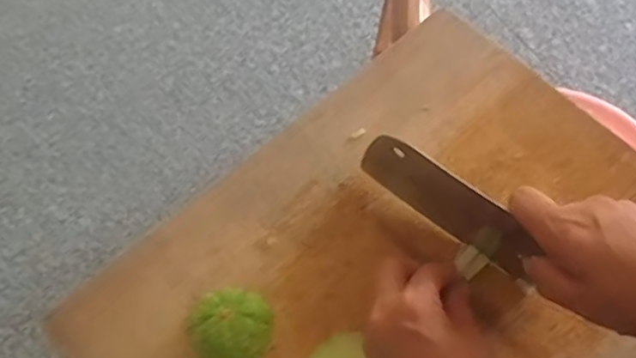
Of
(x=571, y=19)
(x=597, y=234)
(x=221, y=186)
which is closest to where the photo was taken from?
(x=597, y=234)

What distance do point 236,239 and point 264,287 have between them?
0.135 feet

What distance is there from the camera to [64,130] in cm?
101.6

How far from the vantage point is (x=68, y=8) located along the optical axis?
1133 mm

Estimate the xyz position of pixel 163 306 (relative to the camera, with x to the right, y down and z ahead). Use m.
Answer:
(-0.104, 0.086, 0.434)

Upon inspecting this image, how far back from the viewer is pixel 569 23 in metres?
1.000

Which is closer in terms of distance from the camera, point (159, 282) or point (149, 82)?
point (159, 282)

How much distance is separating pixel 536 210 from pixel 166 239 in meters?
0.259

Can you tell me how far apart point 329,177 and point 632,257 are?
22.5 centimetres

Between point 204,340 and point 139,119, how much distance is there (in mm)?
660

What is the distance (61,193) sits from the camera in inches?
37.79

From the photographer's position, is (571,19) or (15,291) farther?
(571,19)

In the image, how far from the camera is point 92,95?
103.8 cm

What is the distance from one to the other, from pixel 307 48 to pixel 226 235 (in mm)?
626

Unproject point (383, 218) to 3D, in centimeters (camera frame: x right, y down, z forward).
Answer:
(4.7, 2.8, 44.9)

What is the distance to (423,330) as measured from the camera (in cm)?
34.0

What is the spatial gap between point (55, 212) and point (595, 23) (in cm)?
88.2

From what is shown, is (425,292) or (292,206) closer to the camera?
(425,292)

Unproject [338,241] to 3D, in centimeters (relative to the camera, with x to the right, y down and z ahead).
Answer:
(1.5, 4.4, 44.6)

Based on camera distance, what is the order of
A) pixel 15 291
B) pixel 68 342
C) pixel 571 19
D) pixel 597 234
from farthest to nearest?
pixel 571 19
pixel 15 291
pixel 68 342
pixel 597 234

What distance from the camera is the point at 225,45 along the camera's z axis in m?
1.052

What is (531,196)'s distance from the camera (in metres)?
0.342

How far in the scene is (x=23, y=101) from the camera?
1.051 metres
